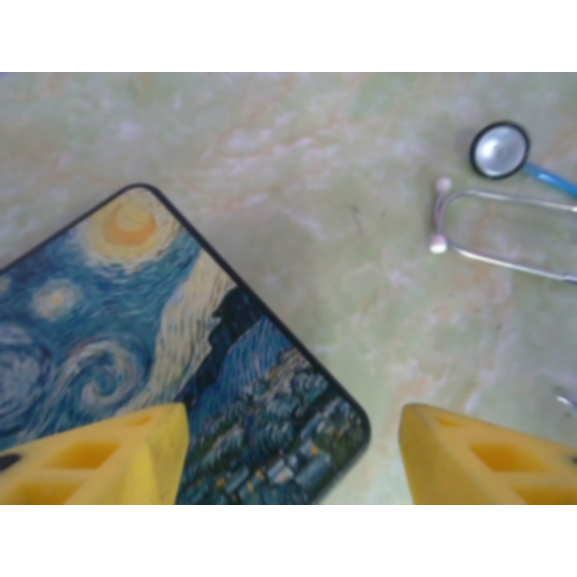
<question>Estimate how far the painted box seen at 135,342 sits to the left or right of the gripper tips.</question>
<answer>2.8 in left</answer>
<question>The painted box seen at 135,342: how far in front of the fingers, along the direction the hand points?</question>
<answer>approximately 2.3 in</answer>
